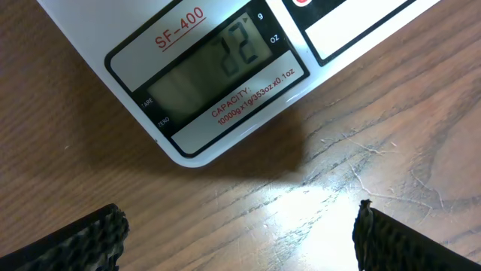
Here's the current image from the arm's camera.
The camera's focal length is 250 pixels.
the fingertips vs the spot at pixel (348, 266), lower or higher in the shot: higher
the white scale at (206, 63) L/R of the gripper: left
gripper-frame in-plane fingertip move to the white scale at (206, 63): 0.01 m to the left / 0.05 m up
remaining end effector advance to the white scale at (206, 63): 0.03 m
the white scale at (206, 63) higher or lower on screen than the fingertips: higher
